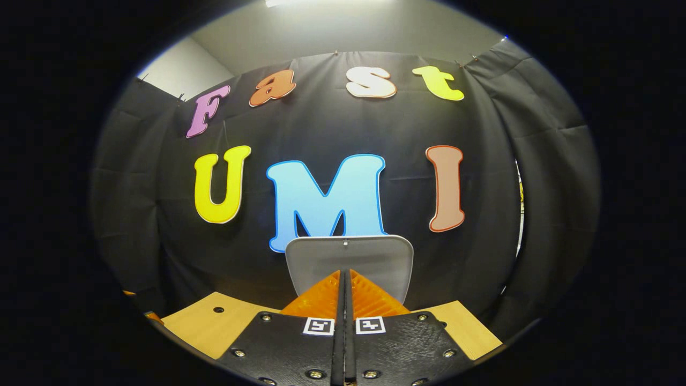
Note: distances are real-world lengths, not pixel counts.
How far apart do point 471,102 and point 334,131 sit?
0.598 m

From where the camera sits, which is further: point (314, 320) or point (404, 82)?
point (404, 82)

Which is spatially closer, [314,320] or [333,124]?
[314,320]

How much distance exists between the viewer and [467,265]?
46.9 cm

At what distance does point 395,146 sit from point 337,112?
219 millimetres

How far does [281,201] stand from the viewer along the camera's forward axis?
0.460 meters

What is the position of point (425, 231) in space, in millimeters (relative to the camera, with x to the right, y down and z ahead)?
(237, 109, 459)

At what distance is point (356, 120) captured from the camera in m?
0.479

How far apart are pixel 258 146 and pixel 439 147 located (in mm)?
577

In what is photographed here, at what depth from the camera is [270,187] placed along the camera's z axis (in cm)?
47.7

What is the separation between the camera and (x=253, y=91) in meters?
0.529

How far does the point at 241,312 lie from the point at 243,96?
104.1cm

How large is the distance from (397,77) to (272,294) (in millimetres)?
1051

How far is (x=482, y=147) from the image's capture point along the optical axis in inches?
17.60

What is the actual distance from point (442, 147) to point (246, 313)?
99.3cm

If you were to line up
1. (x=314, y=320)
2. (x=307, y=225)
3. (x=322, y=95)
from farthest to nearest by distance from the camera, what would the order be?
1. (x=322, y=95)
2. (x=307, y=225)
3. (x=314, y=320)

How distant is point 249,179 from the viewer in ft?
1.590

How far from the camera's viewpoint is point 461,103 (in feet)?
1.511

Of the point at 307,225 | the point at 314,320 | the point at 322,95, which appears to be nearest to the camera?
the point at 314,320

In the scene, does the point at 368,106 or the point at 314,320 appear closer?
the point at 314,320

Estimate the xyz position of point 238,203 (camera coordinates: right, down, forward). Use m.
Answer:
(-0.343, 0.020, 0.480)

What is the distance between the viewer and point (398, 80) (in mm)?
494

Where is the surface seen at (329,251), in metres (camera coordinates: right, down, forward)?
(-0.021, 0.081, 0.225)
